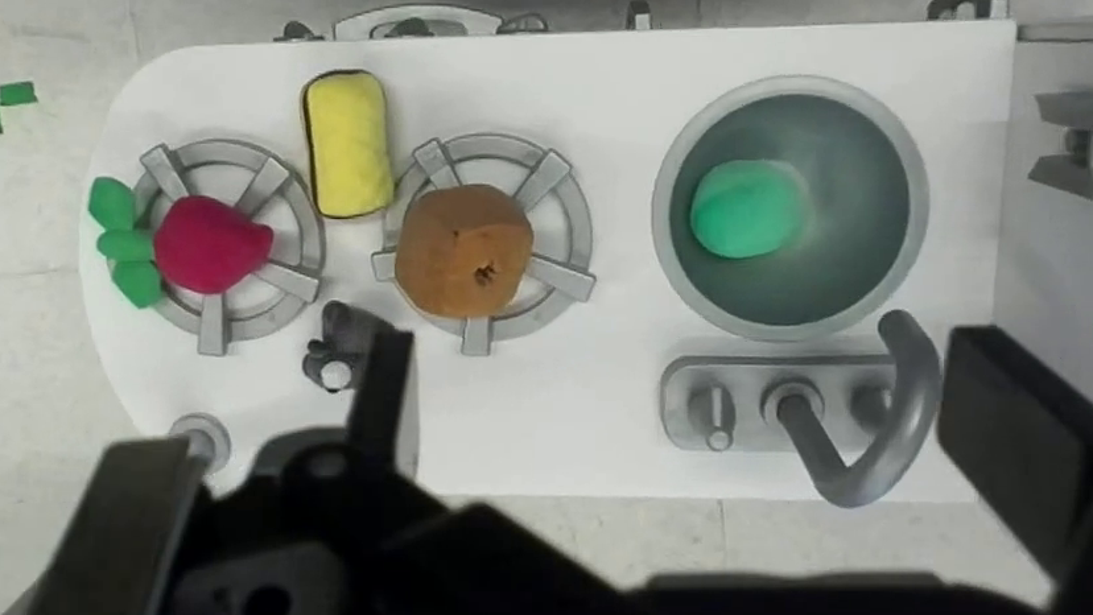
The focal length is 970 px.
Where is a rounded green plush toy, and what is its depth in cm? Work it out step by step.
Pixel: (746, 207)
Edges: (689, 209), (805, 209)
Apparent span = 805 − 689 = 116 px
Actual span ≈ 7.1 cm
Distance from the camera = focal length × actual span / apparent span = 970 × 7.1 / 116 = 59.4 cm
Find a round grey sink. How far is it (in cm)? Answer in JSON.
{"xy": [862, 219], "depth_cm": 59.7}
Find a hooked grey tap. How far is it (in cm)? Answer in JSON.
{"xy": [906, 441], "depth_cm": 39.0}
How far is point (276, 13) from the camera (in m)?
1.069
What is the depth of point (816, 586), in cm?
9.8
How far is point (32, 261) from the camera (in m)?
1.157
